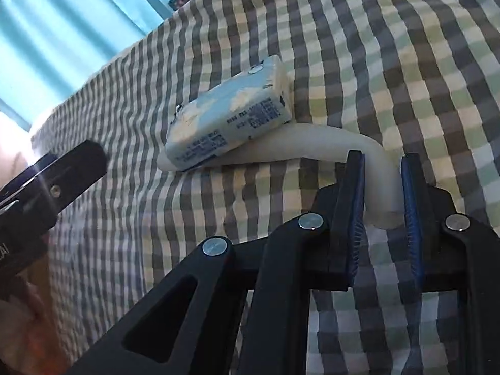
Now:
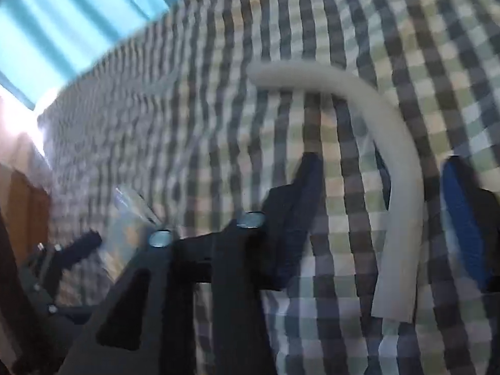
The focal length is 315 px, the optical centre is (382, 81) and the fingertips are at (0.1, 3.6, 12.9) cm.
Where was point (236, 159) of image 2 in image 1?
[230, 203]
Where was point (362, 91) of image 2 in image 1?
[361, 135]
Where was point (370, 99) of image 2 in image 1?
[370, 145]
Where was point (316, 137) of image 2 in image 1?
[313, 187]
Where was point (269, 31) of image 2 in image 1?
[258, 58]
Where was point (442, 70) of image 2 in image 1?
[450, 107]
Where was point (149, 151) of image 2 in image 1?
[141, 186]
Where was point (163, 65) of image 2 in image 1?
[151, 93]
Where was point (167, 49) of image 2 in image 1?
[154, 74]
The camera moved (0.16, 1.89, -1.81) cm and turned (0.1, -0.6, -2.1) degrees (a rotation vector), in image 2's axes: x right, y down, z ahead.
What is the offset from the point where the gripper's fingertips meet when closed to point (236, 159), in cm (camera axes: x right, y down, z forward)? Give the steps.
Same point in image 1: (230, 203)
Lens distortion: too large to triangulate
Estimated depth ≈ 16.9 cm
Right of the camera ≈ -8.7 cm
Down from the camera ≈ 4.7 cm
From the fingertips = (right, down, depth) - fingertips = (-8.7, 4.7, 16.9) - (0.1, 3.6, 12.9) = (-8.8, 1.1, 4.0) cm
Would closing now pinch that exact spot? no
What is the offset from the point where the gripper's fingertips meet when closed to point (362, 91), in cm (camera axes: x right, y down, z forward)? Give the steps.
Same point in image 1: (361, 135)
Lens distortion: small
With the camera's turn undone = (361, 135) rotated by (-0.1, 0.6, 2.1) degrees = (362, 135)
Shift in y = 135 - 91 = 44 px
Pixels from centre = 135 - 81 = 54 px
Depth = (focal length * move down - pixels from centre * move ahead) / shift = (315 * 1.89 - 54 * (-1.81)) / 44 = (595.35 - (-97.74)) / 44 = 693.09 / 44 = 15.8 cm
Right of the camera = (x - centre x) * depth / focal length = (362 - 382) * 15.8 / 315 = -1.0 cm
Down from the camera = (y - centre y) * depth / focal length = (91 - 81) * 15.8 / 315 = 0.5 cm
From the fingertips = (right, down, depth) - fingertips = (-1.0, 0.5, 15.8) - (0.1, 3.6, 12.9) = (-1.1, -3.1, 2.9) cm
Would closing now pinch that exact spot? no
